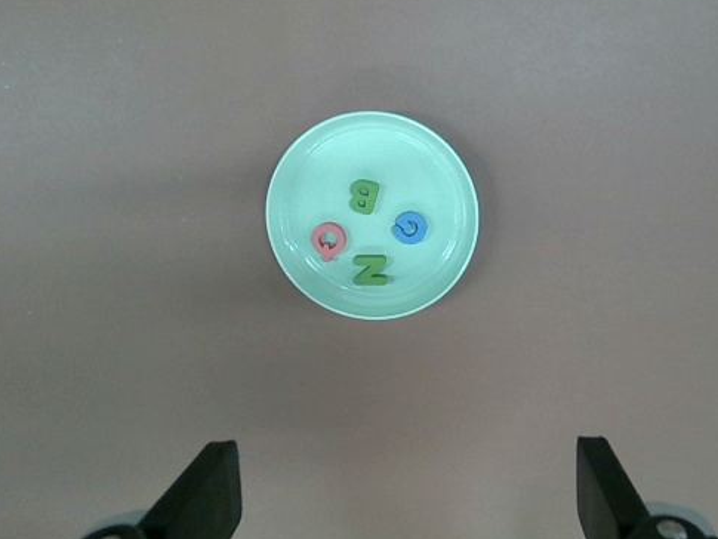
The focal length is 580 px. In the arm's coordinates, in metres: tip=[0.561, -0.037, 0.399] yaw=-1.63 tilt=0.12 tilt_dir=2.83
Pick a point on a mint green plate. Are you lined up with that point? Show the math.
Mint green plate: at (378, 175)
Where the gripper would land: (442, 207)
Offset right in the picture ≈ -0.061 m
Offset up in the picture ≈ 0.031 m
Picture right, in the arm's axes = (cos(yaw), sin(yaw)) = (cos(-1.63), sin(-1.63)) = (-0.059, -0.998)
Picture up, in the arm's axes = (-sin(yaw), cos(yaw)) = (0.998, -0.059)
Move = offset right × picture right + offset up × picture up = -0.061 × (-0.059, -0.998) + 0.031 × (0.998, -0.059) = (0.035, 0.059) m
New position = tip + move = (0.561, -0.037) + (0.035, 0.059) = (0.596, 0.022) m
Length of the move = √(0.035² + 0.059²) = 0.069 m
Lined up (within 0.02 m)? 0.069 ≥ 0.02, so no
